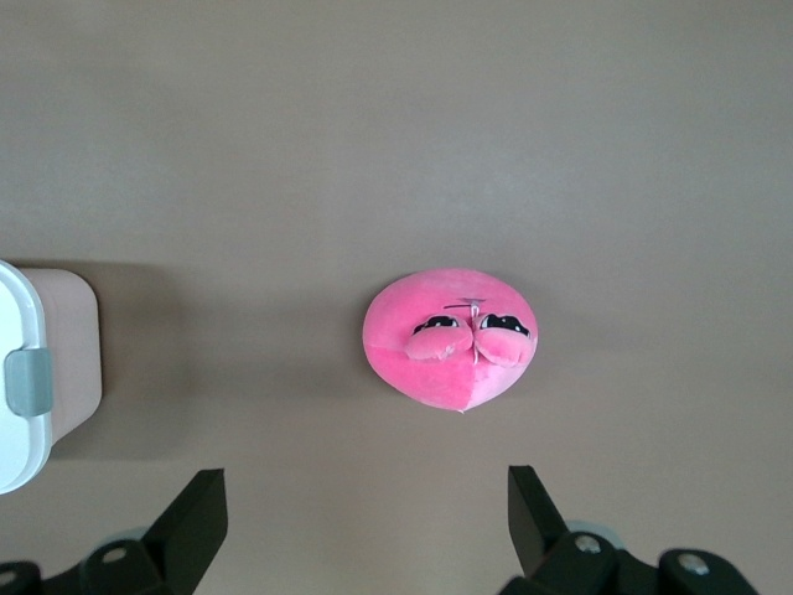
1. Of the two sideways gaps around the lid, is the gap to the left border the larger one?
no
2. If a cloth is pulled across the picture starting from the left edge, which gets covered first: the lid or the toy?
the lid
